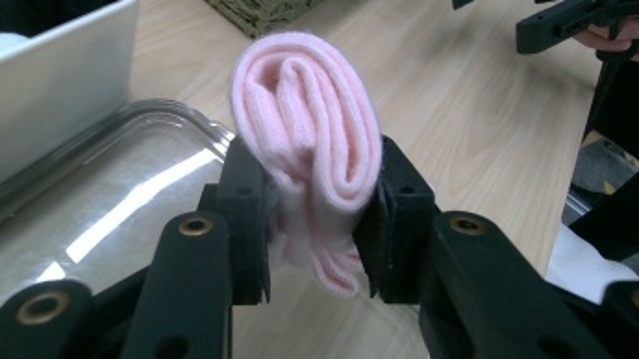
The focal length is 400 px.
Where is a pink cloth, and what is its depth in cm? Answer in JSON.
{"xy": [306, 123], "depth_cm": 8.7}
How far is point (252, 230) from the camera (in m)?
0.076
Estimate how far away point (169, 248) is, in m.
0.065
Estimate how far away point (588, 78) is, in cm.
37.9
